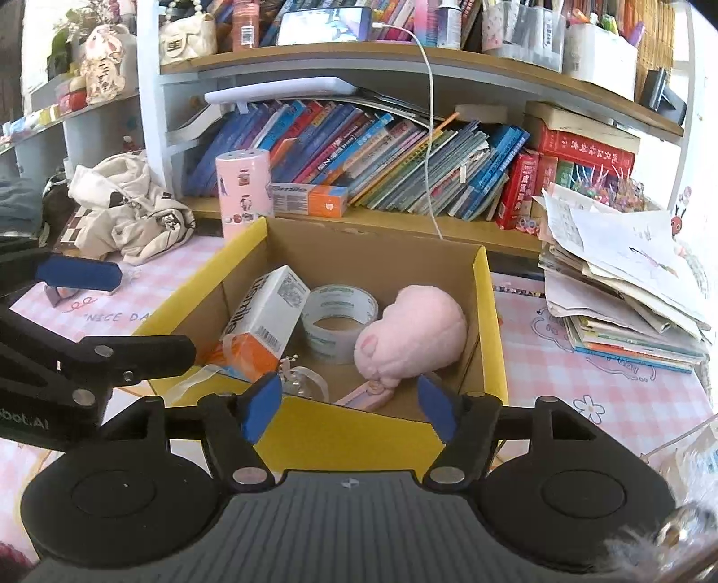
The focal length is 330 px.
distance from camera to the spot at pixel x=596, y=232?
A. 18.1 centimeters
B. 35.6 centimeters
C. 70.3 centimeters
B
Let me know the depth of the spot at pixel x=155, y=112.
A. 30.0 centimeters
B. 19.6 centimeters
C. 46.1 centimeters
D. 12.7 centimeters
C
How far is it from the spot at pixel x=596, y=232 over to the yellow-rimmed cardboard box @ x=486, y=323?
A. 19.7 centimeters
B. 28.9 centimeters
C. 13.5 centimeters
B
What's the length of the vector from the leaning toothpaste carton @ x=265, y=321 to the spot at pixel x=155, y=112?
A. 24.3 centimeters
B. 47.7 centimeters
B
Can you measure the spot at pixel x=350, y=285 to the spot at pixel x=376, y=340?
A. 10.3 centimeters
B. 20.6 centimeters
A
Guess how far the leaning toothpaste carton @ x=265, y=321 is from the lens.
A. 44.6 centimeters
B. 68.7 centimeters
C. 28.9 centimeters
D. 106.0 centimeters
C
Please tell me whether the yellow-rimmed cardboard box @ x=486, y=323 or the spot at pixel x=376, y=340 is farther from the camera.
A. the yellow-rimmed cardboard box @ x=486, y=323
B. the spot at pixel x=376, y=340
B
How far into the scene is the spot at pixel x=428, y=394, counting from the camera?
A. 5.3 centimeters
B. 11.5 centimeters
B
